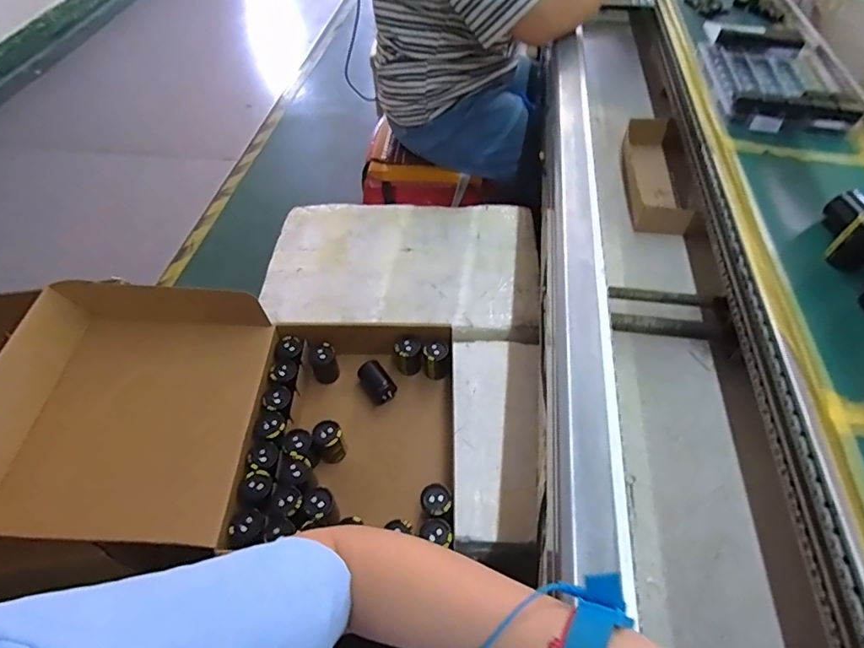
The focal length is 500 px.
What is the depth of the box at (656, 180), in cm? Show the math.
Edge pixels: (643, 118), (666, 234)
True size ≈ 18.1 cm
Size in pixels = √((666 − 643)² + (234 − 118)²) = 118 px
Depth = focal length × true size ÷ size in pixels = 500 × 18.1 ÷ 118 = 76.7 cm
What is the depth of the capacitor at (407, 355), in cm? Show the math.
Edge pixels: (407, 335), (407, 375)
True size ≈ 5.6 cm
Size in pixels = 375 − 335 = 40 px
Depth = focal length × true size ÷ size in pixels = 500 × 5.6 ÷ 40 = 70.0 cm
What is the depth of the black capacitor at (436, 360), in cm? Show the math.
Edge pixels: (436, 340), (436, 380)
True size ≈ 5.5 cm
Size in pixels = 380 − 340 = 40 px
Depth = focal length × true size ÷ size in pixels = 500 × 5.5 ÷ 40 = 68.8 cm
